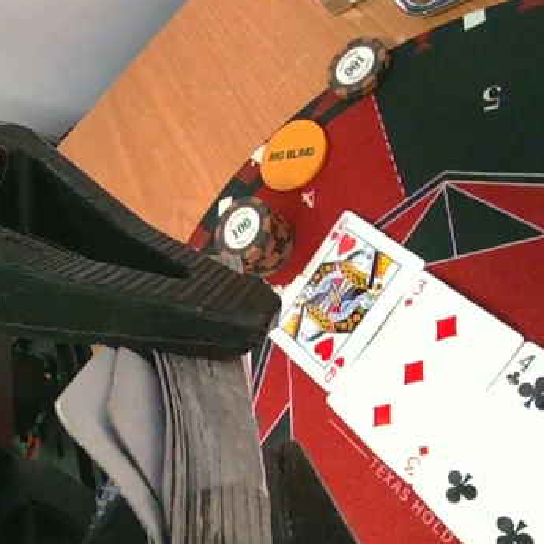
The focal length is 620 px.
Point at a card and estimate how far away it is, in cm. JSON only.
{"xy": [358, 273], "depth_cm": 33.4}
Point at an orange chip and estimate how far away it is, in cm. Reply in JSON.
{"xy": [295, 149], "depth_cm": 39.2}
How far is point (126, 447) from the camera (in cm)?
8.1
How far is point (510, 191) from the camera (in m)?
0.296
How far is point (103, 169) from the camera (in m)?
0.543
